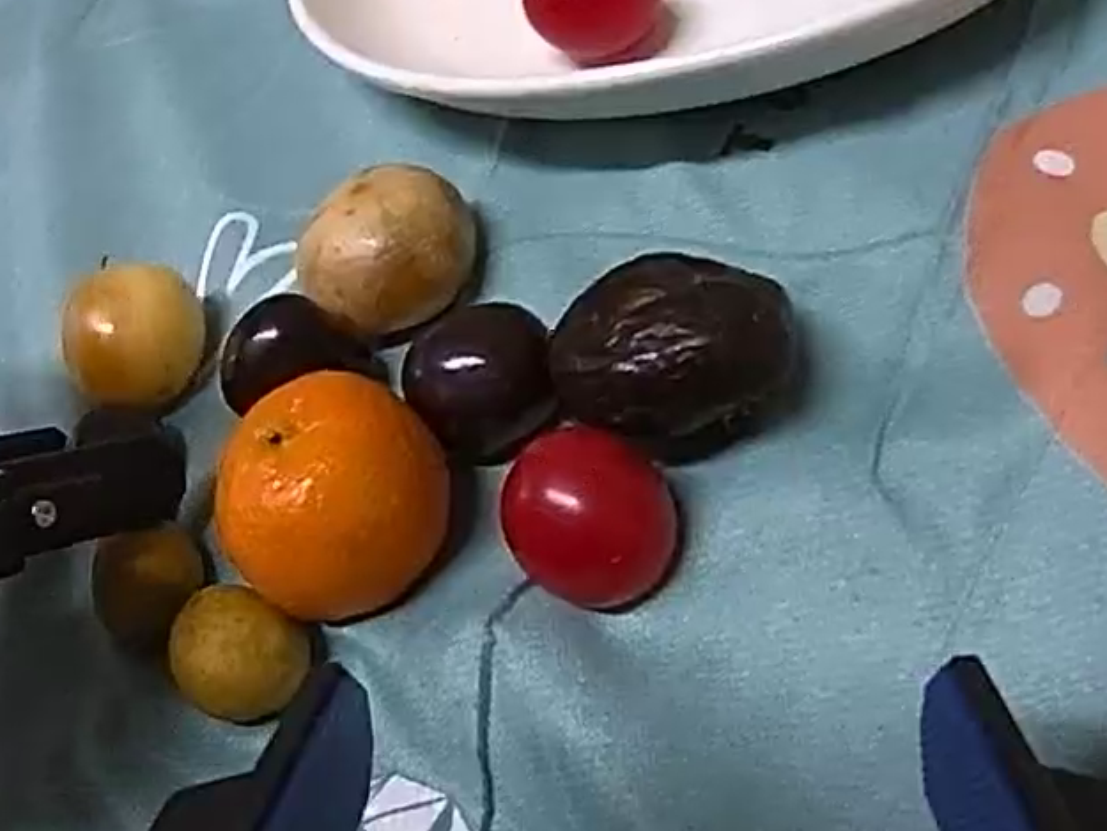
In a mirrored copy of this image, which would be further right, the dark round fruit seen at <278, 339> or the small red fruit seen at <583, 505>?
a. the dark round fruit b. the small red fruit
a.
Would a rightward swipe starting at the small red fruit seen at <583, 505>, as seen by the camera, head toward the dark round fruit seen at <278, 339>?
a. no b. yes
a.
